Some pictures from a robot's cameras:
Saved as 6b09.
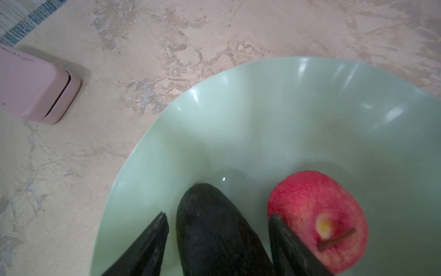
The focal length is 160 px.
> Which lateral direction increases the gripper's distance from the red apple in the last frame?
left
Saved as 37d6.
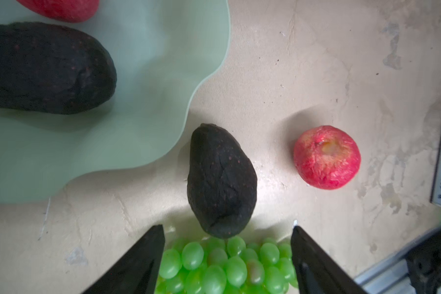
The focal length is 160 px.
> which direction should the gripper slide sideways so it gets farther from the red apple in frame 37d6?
left
